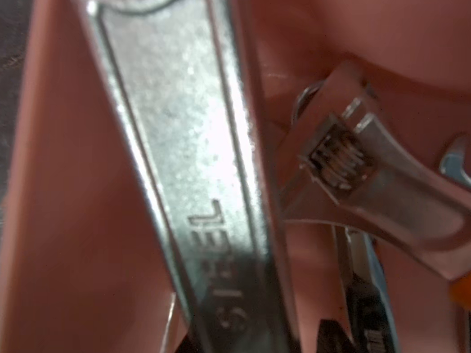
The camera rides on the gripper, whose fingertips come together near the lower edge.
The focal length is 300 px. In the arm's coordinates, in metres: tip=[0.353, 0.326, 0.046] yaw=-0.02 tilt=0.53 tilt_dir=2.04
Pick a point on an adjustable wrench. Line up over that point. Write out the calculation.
Adjustable wrench: at (372, 182)
Spot straight below the gripper: (262, 340)
Gap right in the picture ~ 0.032 m
Gap up in the picture ~ 0.047 m
Picture right, in the arm's axes = (cos(yaw), sin(yaw)) = (cos(-0.02), sin(-0.02)) = (1.000, -0.020)
Picture up, in the arm's axes = (-sin(yaw), cos(yaw)) = (0.020, 1.000)
Move = gap right * picture right + gap up * picture up = 0.032 * (1.000, -0.020) + 0.047 * (0.020, 1.000) = (0.033, 0.046) m
Goal = tip + move = (0.353, 0.326) + (0.033, 0.046) = (0.386, 0.372) m
Length of the move = sqrt(0.033**2 + 0.046**2) = 0.057 m
Lined up before moving (within 0.02 m)? 0.057 >= 0.02, so no
